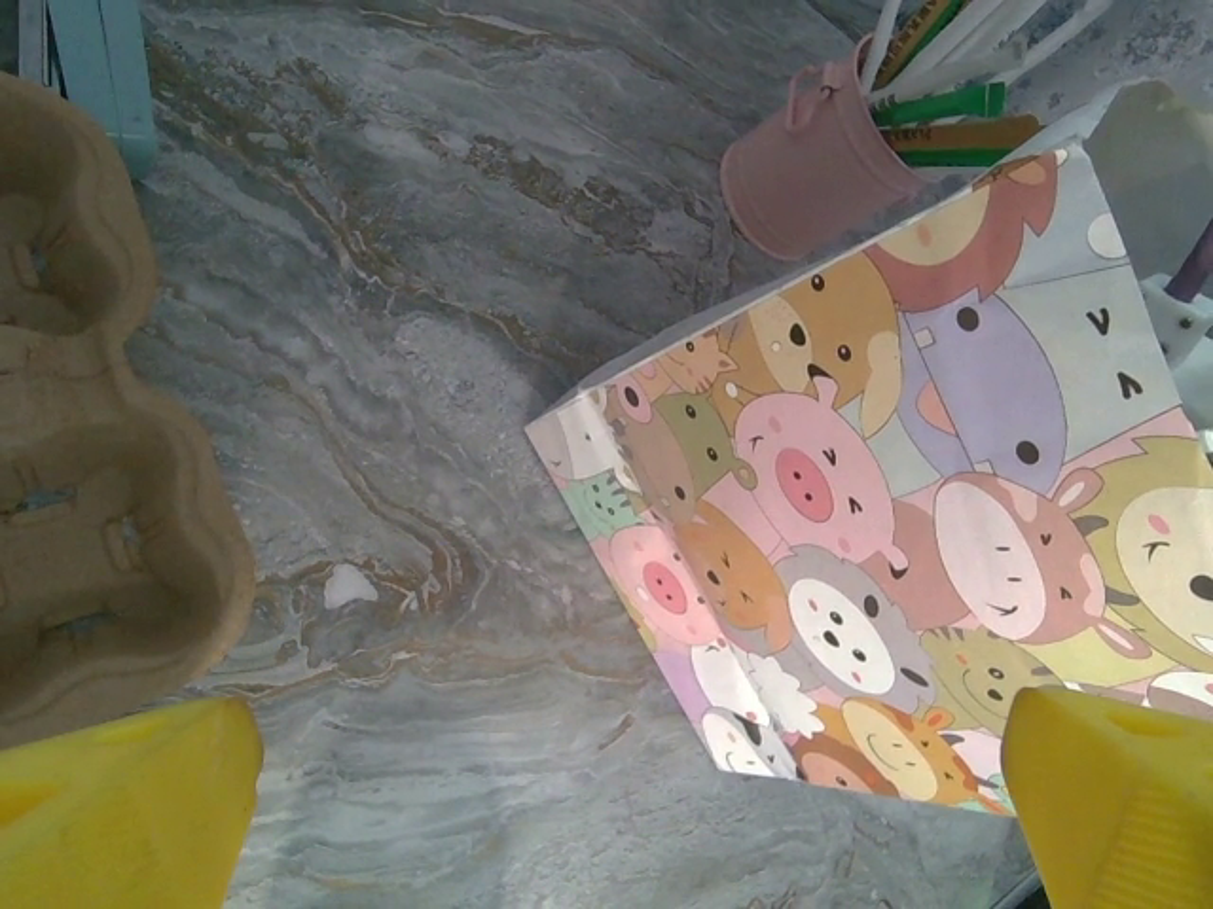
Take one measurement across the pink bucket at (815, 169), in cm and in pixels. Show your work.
Physical span ≈ 8.7 cm
Edges: (787, 104), (855, 226)
Span in the image = √((855 - 787)² + (226 - 104)²) = 140 px
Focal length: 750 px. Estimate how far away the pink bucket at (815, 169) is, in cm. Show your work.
Depth = focal length · physical span / span in the image = 750 · 8.7 / 140 = 46.6 cm
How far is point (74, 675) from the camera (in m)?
0.219
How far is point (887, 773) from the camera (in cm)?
29.0
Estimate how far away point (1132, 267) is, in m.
0.163
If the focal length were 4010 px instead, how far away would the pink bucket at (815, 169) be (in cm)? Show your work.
Depth = focal length · physical span / span in the image = 4010 · 8.7 / 140 = 249.2 cm
